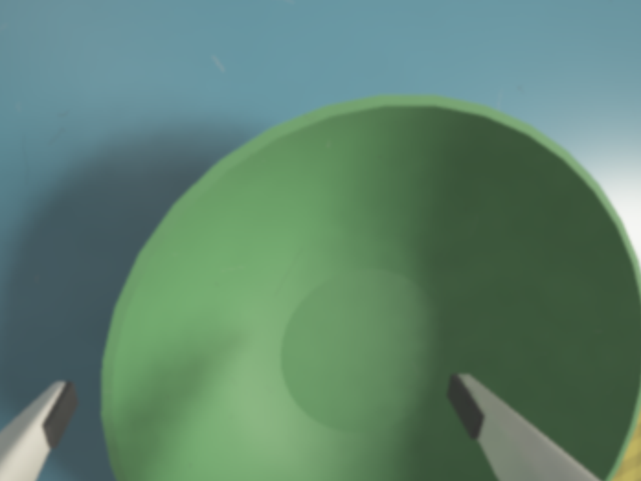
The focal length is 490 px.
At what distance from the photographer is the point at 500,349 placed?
18.7 centimetres

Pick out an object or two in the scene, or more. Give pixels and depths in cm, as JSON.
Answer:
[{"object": "bowl", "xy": [351, 353], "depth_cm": 18.7}]

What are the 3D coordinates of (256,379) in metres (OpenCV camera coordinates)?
(-0.024, 0.053, 0.179)

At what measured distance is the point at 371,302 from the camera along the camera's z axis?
188 millimetres

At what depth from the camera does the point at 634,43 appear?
0.210m

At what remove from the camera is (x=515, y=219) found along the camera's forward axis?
16.4 cm

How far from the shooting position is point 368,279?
187 millimetres

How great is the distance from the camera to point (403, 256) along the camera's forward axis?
0.187 metres

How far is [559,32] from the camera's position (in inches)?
7.95

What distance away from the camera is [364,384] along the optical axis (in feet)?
0.618
